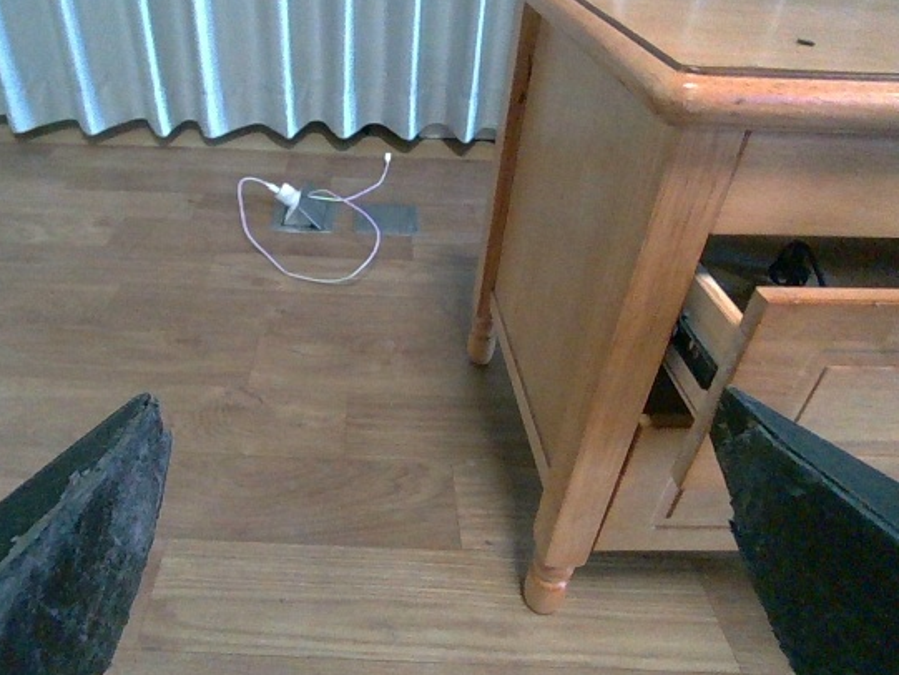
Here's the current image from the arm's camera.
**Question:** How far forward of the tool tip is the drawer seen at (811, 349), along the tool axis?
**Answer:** ~21.6 cm

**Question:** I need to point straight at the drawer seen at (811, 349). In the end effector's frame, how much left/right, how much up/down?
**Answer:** right by 23.4 cm / down by 13.9 cm

